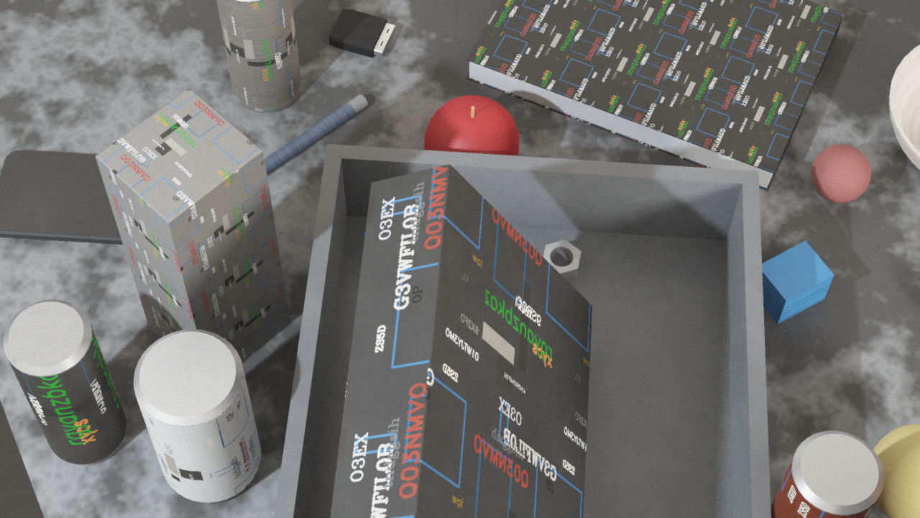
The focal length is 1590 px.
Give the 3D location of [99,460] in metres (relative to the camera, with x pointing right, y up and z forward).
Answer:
(-0.239, -0.134, 1.055)

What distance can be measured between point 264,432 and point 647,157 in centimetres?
35.7

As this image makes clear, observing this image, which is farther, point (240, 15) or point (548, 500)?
point (240, 15)

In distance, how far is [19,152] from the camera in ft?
3.882

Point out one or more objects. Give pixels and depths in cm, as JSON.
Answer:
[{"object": "nut", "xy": [566, 253], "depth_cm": 114.0}]

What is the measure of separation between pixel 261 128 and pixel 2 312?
23.6cm

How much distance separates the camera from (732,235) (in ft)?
3.686

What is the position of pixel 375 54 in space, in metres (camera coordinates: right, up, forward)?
(-0.066, 0.160, 1.240)

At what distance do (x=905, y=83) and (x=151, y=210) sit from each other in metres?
0.592

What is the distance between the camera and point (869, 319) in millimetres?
1124

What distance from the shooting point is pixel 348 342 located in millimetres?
1107

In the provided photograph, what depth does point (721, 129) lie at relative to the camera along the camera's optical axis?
1182 millimetres

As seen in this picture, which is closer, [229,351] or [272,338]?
[229,351]

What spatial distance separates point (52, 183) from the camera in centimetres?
116.8

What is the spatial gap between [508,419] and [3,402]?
0.369m

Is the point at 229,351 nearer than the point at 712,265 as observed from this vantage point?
Yes

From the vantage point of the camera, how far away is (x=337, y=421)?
1.074 m

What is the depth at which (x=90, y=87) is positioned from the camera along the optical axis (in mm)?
1227
